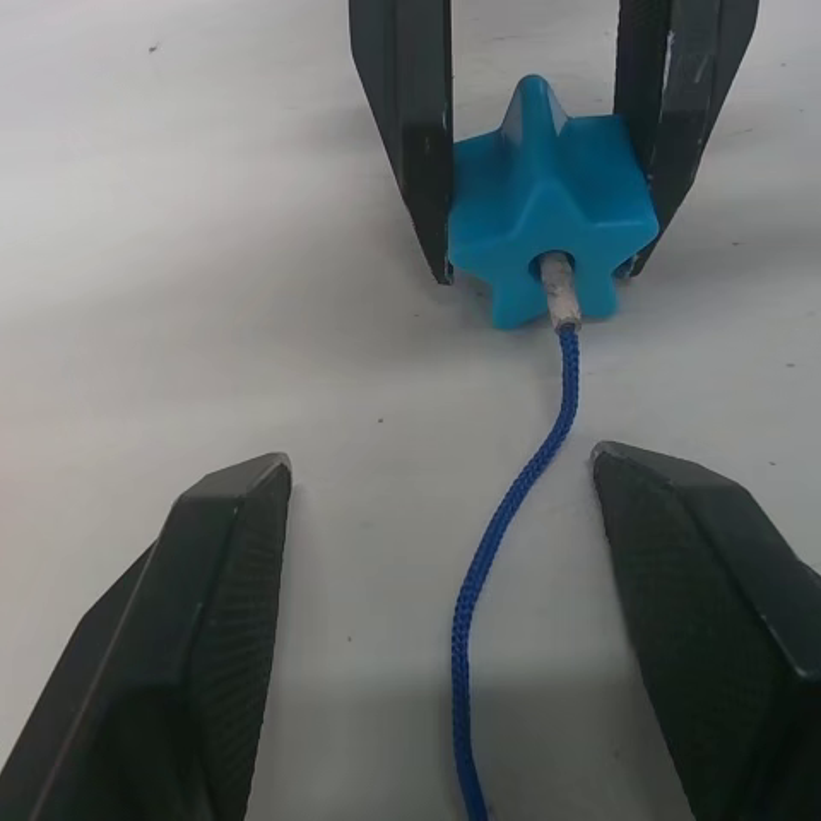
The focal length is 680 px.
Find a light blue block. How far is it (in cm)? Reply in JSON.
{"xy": [551, 180], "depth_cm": 9.3}
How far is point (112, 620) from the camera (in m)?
0.064
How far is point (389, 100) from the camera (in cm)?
10.1
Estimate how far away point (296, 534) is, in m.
0.103
